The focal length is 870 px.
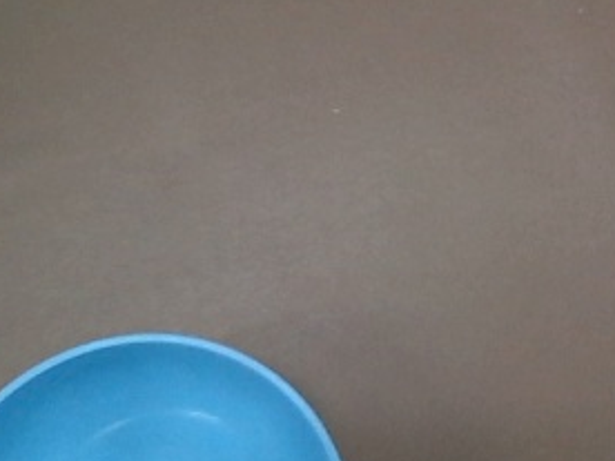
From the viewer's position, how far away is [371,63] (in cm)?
37.1

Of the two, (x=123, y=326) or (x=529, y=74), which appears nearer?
(x=123, y=326)

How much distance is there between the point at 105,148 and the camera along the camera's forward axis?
35.9 cm

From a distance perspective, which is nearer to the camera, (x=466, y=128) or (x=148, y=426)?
(x=148, y=426)

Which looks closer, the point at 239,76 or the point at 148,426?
the point at 148,426

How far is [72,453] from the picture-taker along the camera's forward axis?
315mm

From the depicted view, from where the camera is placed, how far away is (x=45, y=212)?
35.4cm

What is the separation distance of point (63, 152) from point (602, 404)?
0.242m

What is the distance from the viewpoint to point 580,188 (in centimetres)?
36.6

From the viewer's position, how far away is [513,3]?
1.242 ft

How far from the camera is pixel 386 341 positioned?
351 mm

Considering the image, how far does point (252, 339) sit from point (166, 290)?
0.039 metres

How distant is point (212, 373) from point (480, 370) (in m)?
0.111

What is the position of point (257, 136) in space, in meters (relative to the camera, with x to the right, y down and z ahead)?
(-0.020, -0.039, 0.363)

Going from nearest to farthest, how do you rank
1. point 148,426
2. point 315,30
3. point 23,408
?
1. point 23,408
2. point 148,426
3. point 315,30

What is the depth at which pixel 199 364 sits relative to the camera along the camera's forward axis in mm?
306

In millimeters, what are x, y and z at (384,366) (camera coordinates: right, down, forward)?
(31, 55, 349)

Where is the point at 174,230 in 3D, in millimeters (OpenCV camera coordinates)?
(-51, 0, 355)

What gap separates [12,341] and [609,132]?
260 millimetres

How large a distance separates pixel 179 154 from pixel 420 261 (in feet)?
0.351

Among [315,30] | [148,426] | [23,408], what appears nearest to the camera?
[23,408]

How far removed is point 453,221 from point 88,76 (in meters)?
0.160

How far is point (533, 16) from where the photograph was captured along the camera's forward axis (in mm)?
378
